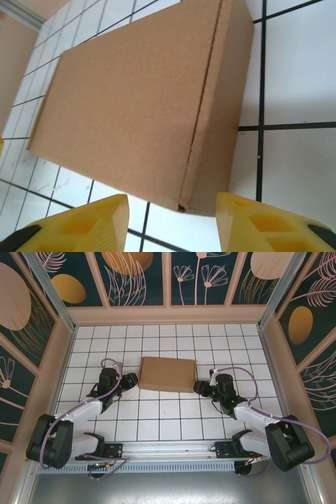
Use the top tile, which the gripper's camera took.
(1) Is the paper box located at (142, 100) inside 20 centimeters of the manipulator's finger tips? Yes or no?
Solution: Yes
